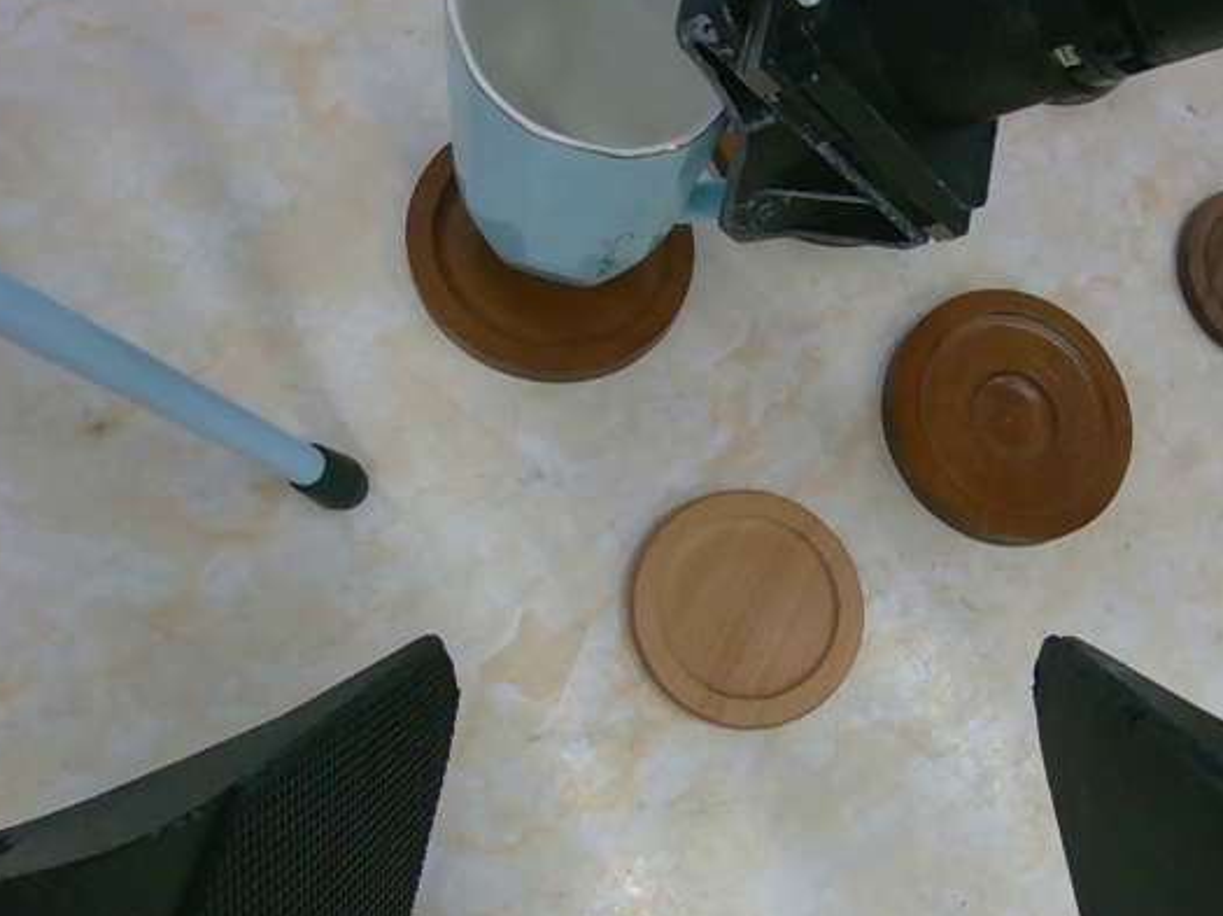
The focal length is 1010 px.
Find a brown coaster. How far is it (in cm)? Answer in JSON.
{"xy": [557, 334], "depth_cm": 37.9}
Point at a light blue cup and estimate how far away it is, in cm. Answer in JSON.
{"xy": [585, 103], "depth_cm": 32.4}
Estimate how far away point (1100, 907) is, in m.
0.122
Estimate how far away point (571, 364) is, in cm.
38.0
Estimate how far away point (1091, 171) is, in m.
0.465
